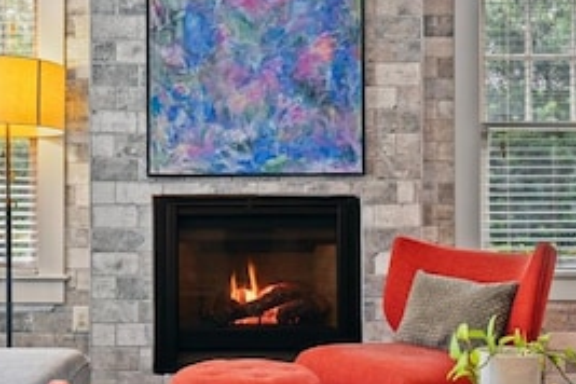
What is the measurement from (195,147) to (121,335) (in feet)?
3.30

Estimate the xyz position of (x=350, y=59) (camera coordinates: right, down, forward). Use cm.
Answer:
(31, -66, 412)

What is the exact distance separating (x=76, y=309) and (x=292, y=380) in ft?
7.28

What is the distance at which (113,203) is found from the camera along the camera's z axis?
13.4 feet

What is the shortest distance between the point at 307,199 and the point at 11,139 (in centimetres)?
162

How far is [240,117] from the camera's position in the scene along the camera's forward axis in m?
4.11

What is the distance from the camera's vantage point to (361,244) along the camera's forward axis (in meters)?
4.14

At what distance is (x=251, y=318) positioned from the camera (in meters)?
4.21

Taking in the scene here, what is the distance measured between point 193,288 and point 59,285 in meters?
0.80

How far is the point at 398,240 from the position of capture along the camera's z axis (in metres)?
3.60

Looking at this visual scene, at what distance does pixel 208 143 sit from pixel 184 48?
487 mm

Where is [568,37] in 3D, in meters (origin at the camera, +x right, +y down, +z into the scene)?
(1.54, -0.85, 4.58)

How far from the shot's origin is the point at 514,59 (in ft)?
15.0

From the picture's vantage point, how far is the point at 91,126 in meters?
4.09

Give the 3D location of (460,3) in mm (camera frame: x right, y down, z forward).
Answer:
(936, -1025, 4524)

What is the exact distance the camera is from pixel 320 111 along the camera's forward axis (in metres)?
4.11

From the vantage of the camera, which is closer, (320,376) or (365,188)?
(320,376)

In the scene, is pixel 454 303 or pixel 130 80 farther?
pixel 130 80

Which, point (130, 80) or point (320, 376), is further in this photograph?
point (130, 80)

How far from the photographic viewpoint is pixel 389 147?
4.15 meters

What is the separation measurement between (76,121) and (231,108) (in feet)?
3.11
